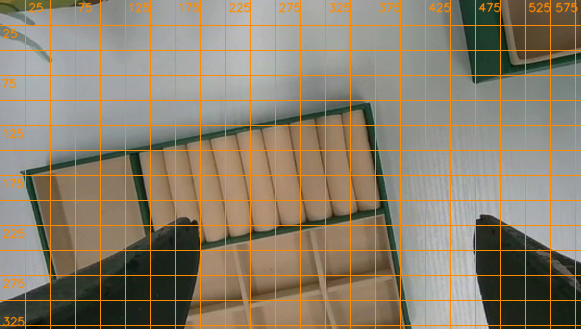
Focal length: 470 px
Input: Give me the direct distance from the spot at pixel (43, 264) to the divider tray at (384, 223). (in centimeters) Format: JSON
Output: {"answer_cm": 22.7}
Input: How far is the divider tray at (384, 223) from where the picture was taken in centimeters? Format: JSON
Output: {"answer_cm": 29.1}
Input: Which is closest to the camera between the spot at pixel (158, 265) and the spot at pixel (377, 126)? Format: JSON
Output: {"answer": "spot at pixel (158, 265)"}
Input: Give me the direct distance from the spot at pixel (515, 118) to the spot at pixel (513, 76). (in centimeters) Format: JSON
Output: {"answer_cm": 2.8}
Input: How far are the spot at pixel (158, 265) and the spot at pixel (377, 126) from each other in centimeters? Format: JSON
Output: {"answer_cm": 21.2}
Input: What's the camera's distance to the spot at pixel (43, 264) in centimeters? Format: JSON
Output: {"answer_cm": 33.1}
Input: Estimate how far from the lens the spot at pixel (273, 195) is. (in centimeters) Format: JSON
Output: {"answer_cm": 29.7}
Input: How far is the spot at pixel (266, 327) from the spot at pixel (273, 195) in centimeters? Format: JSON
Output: {"answer_cm": 9.0}
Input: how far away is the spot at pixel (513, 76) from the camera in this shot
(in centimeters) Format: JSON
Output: {"answer_cm": 29.5}
